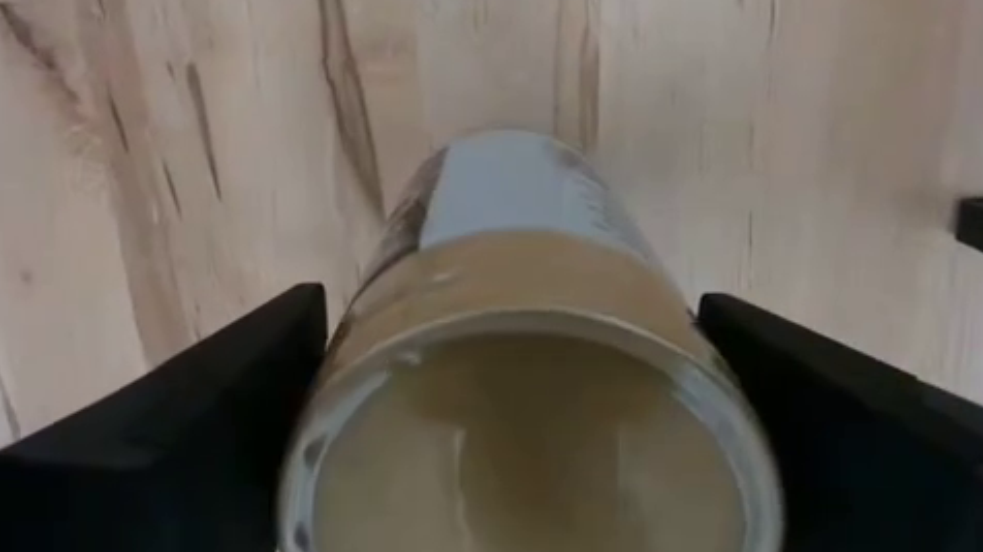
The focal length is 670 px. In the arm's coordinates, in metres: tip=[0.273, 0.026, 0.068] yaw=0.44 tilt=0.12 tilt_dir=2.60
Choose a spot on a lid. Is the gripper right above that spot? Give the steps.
Lid: at (525, 445)
Where the gripper would land: (519, 318)
Offset right in the image ≈ 0.000 m
Offset up in the image ≈ 0.000 m
Image right, in the arm's axes = (cos(yaw), sin(yaw)) = (cos(0.44), sin(0.44)) = (0.905, 0.426)
Image up, in the arm's axes = (-sin(yaw), cos(yaw)) = (-0.426, 0.905)
Move = offset right × image right + offset up × image up = 0.000 × (0.905, 0.426) + 0.000 × (-0.426, 0.905) = (0.000, 0.000) m
New position = tip + move = (0.273, 0.026) + (0.000, 0.000) = (0.273, 0.026) m
Distance to move = √(0.000² + 0.000²) = 0.000 m
Lined up (within 0.02 m)? 0.000 < 0.02, so yes
